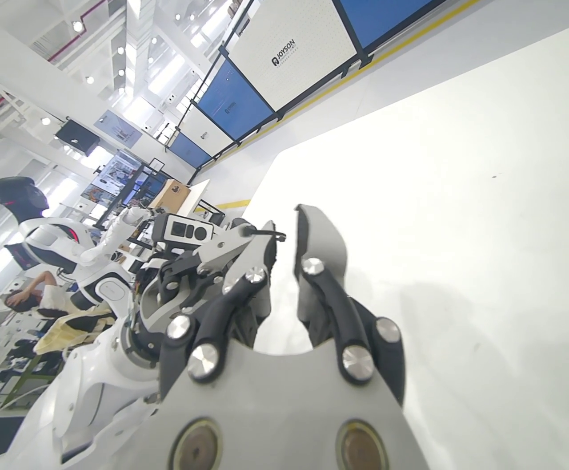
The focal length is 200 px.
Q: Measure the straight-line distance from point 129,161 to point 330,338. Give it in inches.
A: 216.4 in
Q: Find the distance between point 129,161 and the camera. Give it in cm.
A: 409.2 cm
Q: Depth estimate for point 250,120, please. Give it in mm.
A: 3333 mm
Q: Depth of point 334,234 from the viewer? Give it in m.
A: 0.103 m
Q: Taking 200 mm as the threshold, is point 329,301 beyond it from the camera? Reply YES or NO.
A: NO
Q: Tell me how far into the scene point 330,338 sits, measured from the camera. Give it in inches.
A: 2.8 in
